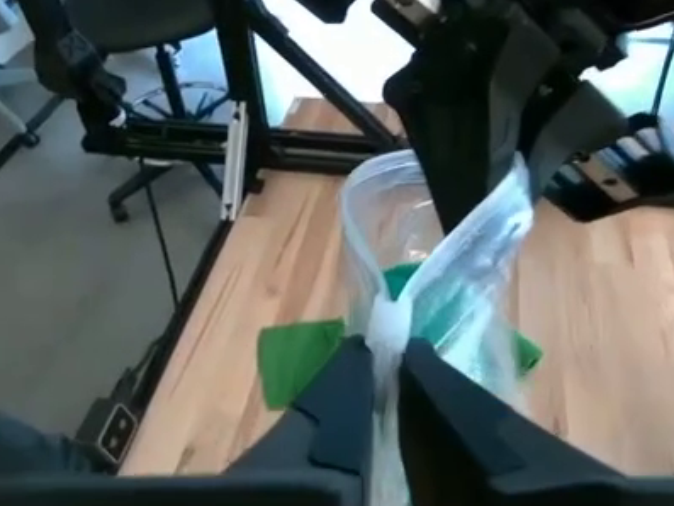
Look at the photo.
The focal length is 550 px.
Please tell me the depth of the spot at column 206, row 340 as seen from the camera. approx. 59.6 cm
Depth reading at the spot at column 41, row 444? approx. 94.7 cm
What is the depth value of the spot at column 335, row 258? approx. 66.8 cm
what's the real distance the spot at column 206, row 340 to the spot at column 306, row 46 approx. 36.8 cm
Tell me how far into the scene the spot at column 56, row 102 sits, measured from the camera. approx. 238.1 cm
